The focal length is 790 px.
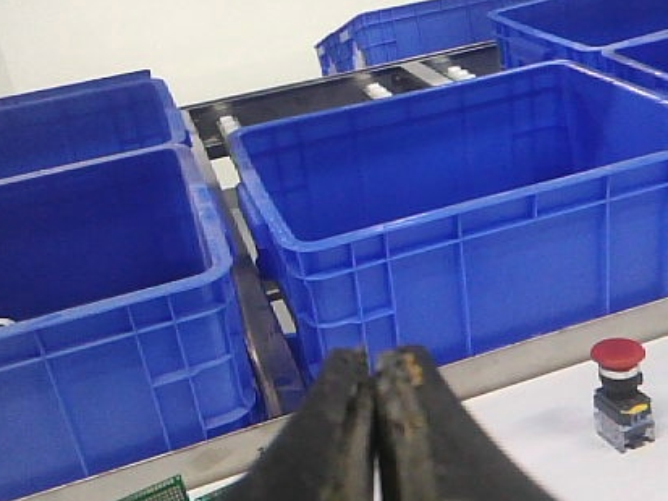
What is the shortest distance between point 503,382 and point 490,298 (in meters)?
0.083

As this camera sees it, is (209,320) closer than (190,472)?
Yes

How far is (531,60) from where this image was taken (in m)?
1.121

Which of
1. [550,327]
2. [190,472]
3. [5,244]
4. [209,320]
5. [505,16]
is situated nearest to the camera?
[209,320]

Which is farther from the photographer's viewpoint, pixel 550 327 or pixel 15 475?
pixel 550 327

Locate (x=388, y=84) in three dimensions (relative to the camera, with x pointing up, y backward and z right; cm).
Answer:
(33.0, -156.0, 10.9)

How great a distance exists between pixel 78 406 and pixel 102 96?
0.633m

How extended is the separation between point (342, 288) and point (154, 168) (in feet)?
1.073

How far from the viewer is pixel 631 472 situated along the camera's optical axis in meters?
0.568

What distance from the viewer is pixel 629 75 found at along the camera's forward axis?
899mm

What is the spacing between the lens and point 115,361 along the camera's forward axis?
0.605 metres

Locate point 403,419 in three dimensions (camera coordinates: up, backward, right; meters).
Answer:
(-0.021, -0.102, 0.009)

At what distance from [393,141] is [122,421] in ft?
1.492

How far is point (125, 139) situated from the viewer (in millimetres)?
1159

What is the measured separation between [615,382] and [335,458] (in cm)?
53.7

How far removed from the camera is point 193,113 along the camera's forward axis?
1.533 metres

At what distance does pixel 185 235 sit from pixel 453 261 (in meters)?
0.367

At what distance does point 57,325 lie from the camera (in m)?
0.577

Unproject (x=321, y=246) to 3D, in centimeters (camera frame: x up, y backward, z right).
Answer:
(0.3, -61.1, -1.0)

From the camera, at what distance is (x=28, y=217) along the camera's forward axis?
0.856 metres

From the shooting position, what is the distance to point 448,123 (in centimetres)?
93.4

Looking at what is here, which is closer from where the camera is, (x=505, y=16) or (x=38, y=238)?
(x=38, y=238)

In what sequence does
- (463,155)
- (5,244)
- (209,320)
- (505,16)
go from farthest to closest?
(505,16) > (463,155) > (5,244) > (209,320)
